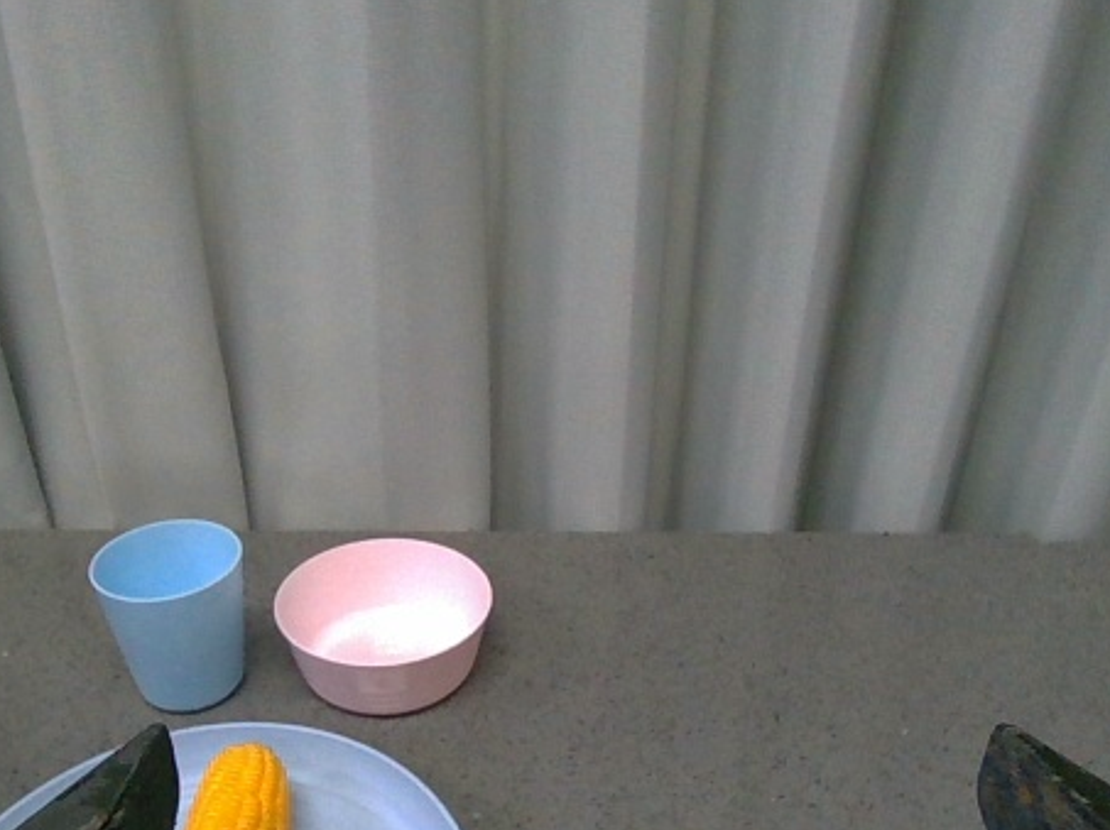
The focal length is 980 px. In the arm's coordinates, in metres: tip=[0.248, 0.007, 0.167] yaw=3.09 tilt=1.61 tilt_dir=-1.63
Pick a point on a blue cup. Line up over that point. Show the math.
Blue cup: at (175, 640)
Spot straight below the gripper: below the picture
Error right in the picture ≈ -0.167 m
Error up in the picture ≈ 0.333 m
Picture right, in the arm's axes = (cos(yaw), sin(yaw)) = (cos(3.09), sin(3.09)) = (-0.999, 0.052)
Picture up, in the arm's axes = (-sin(yaw), cos(yaw)) = (-0.052, -0.999)
Move = error right · picture right + error up · picture up = -0.167 · (-0.999, 0.052) + 0.333 · (-0.052, -0.999) = (0.150, -0.341) m
Target = tip + move = (0.248, 0.007) + (0.150, -0.341) = (0.398, -0.334) m
Length of the move = √(0.150² + (-0.341)²) = 0.373 m
Lined up already (within 0.02 m)? 0.373 ≥ 0.02, so no
